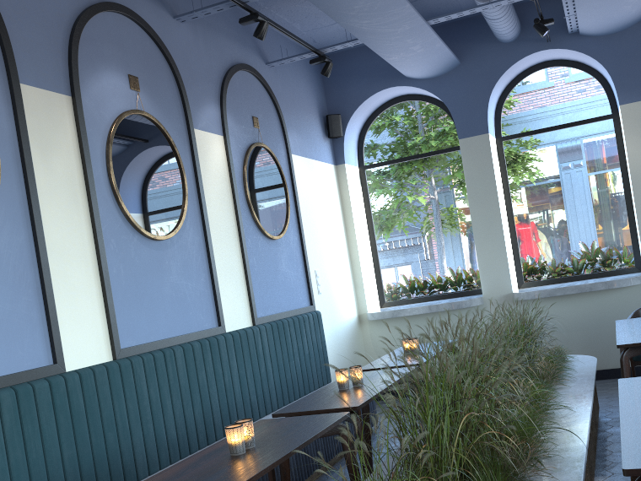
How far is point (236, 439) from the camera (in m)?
3.09
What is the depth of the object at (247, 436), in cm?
321.8
